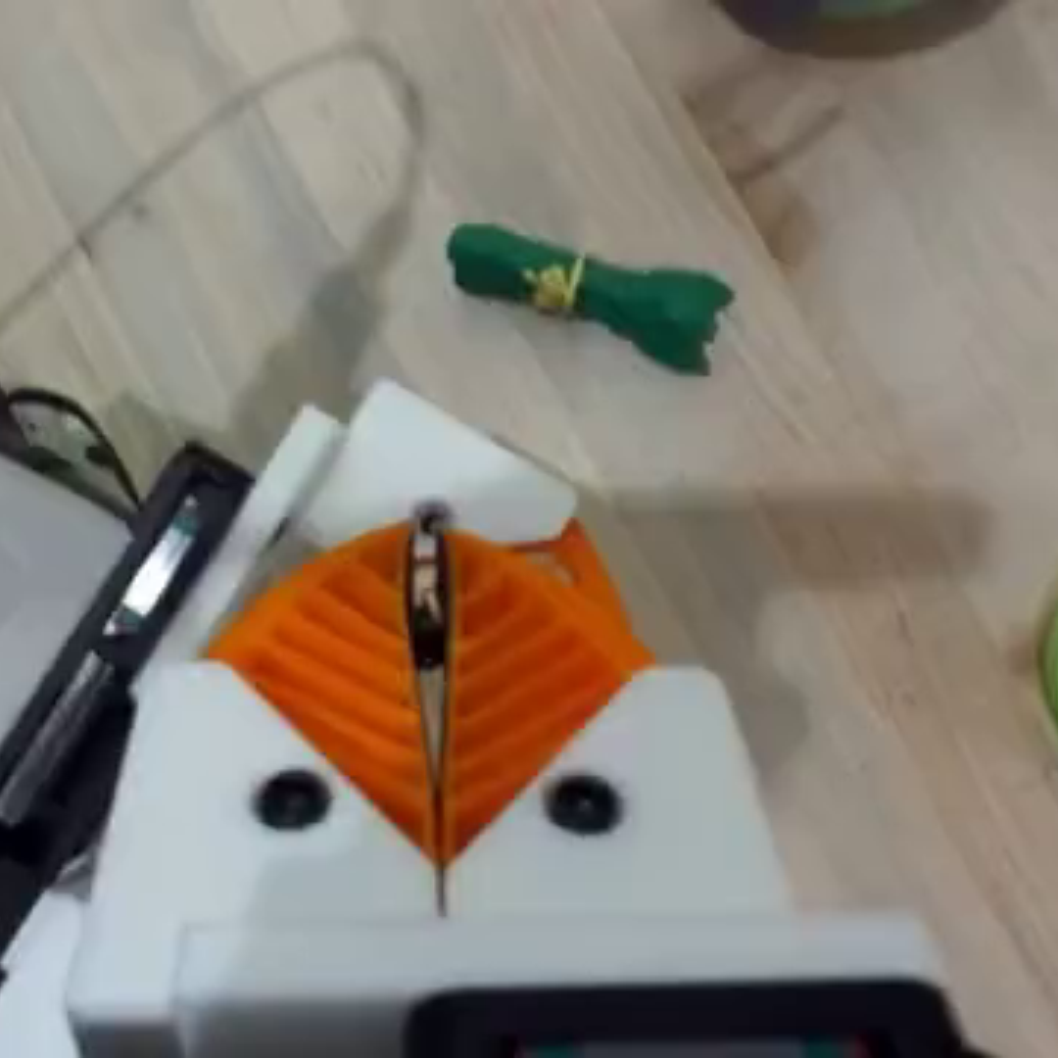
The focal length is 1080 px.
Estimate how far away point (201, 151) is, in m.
0.427
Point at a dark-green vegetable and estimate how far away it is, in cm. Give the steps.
Position in the image: (589, 289)
Edges: (449, 240), (719, 330)
Size in pixels = sqrt((719 - 449)**2 + (330 - 240)**2) = 285 px
True size ~ 9.9 cm
Depth = focal length * true size / size in pixels = 1080 * 9.9 / 285 = 37.5 cm
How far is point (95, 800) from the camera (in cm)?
23.5
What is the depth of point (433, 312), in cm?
41.0
